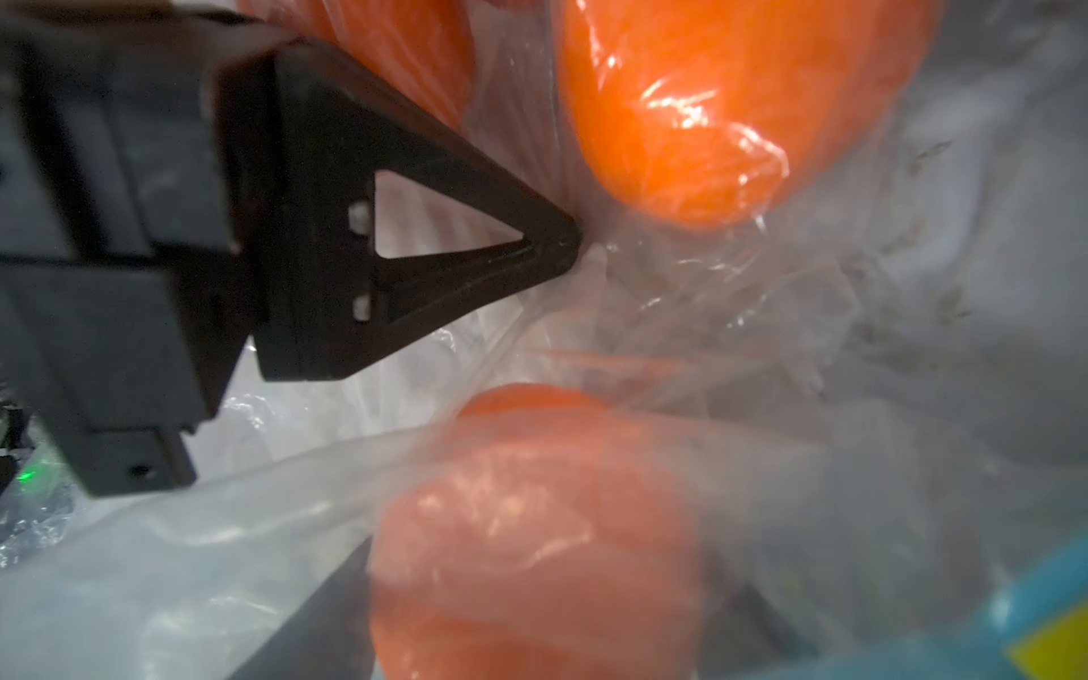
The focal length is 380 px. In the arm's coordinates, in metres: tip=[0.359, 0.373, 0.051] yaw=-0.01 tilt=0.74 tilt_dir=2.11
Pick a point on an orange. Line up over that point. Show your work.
Orange: at (719, 97)
Where the gripper would land: (577, 521)
Error right in the image ≈ 0.045 m
Error up in the image ≈ 0.080 m
Image right, in the arm's axes = (cos(yaw), sin(yaw)) = (cos(-0.01), sin(-0.01)) = (1.000, -0.010)
Image up, in the arm's axes = (-sin(yaw), cos(yaw)) = (0.010, 1.000)
Move = error right × image right + error up × image up = 0.045 × (1.000, -0.010) + 0.080 × (0.010, 1.000) = (0.046, 0.080) m
New position = tip + move = (0.359, 0.373) + (0.046, 0.080) = (0.405, 0.453) m
Length of the move = √(0.046² + 0.080²) = 0.092 m
Already lined up (within 0.02 m)? 0.092 ≥ 0.02, so no
